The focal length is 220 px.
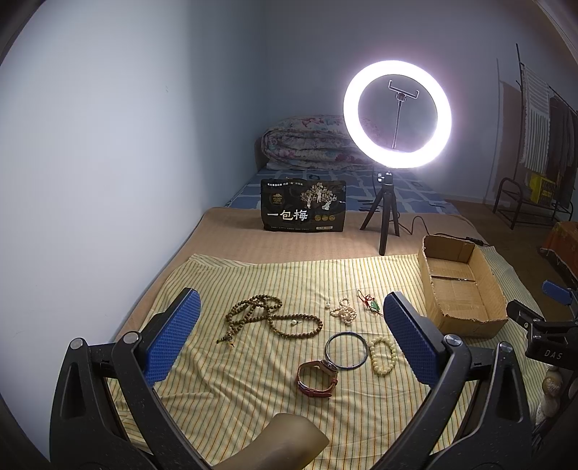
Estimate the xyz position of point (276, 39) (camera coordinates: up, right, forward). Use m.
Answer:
(1.357, -0.095, 1.179)

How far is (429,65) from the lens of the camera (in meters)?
1.178

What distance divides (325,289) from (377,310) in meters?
0.115

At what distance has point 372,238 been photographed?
60.0 cm

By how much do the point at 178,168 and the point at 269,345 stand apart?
20.09 inches

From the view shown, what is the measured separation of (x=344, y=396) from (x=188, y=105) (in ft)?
2.554

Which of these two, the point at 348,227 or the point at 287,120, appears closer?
the point at 348,227

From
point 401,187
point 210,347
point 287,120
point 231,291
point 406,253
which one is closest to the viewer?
point 210,347

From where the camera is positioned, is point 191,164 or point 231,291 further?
point 191,164

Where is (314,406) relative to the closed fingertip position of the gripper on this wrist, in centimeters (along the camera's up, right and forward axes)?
(-20.6, 3.4, 9.7)

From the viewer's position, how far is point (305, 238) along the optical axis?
1.986 feet

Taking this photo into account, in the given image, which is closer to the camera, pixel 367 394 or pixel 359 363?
pixel 367 394

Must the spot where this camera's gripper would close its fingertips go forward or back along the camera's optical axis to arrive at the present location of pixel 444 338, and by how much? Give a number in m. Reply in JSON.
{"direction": "back", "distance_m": 0.068}

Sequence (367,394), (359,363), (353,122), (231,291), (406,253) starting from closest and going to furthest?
(367,394)
(359,363)
(231,291)
(353,122)
(406,253)

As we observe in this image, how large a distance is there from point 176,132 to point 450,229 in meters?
0.910

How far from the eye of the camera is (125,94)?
12.00 inches

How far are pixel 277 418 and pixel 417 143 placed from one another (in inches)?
23.02

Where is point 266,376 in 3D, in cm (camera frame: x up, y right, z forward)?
(-21.9, -3.4, 27.4)

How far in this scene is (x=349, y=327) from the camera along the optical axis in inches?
13.63

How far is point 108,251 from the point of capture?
0.323 m

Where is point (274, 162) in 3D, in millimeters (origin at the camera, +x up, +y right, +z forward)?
(386, -91, 1281)

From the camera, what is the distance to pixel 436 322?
28.3cm

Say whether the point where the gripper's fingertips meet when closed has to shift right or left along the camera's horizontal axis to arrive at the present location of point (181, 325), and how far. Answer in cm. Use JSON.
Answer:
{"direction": "left", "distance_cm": 4.8}

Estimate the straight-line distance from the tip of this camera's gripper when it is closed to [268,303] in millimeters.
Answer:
298

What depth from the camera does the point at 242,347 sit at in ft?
1.039

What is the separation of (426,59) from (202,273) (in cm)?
209.0

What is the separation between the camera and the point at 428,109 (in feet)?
1.236
